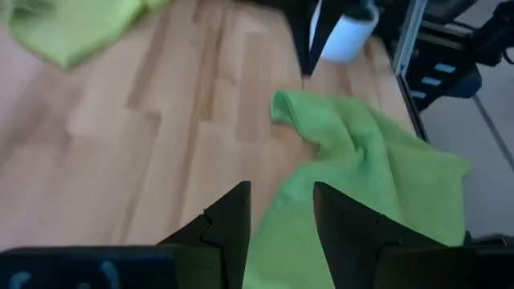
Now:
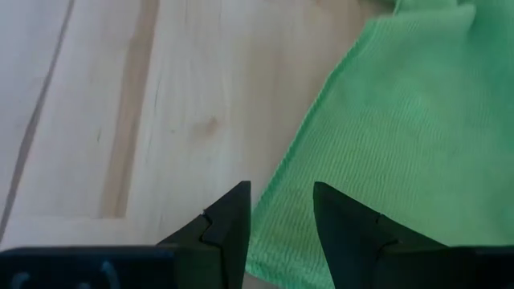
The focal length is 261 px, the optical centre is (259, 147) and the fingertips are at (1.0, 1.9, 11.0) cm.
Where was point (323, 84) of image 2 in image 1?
[275, 197]
